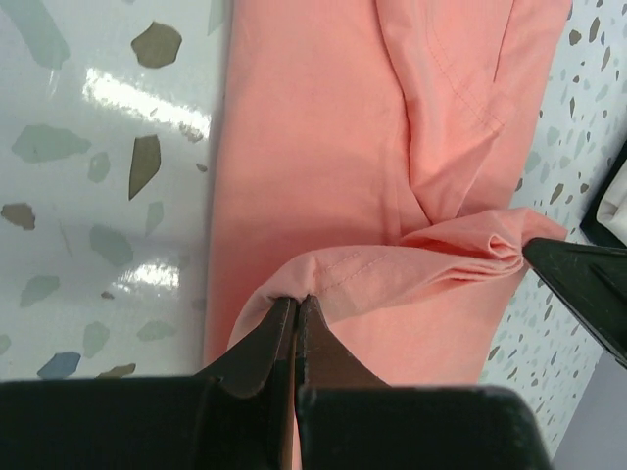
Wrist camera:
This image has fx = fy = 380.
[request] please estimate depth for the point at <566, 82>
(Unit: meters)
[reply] About 0.314 m from the camera.
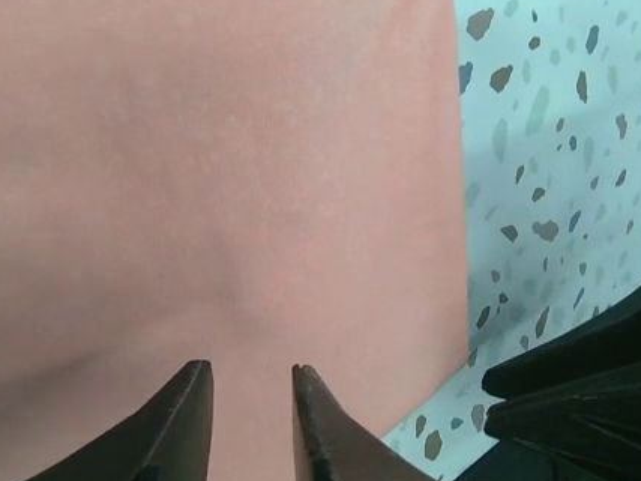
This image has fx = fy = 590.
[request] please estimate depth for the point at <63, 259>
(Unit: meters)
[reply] About 0.155 m from the camera.
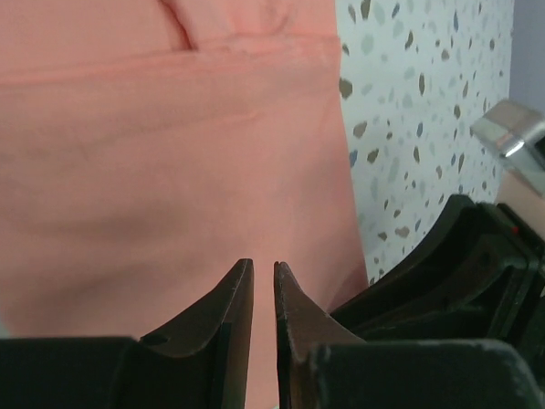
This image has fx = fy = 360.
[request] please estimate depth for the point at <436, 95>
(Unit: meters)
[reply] About 0.383 m from the camera.
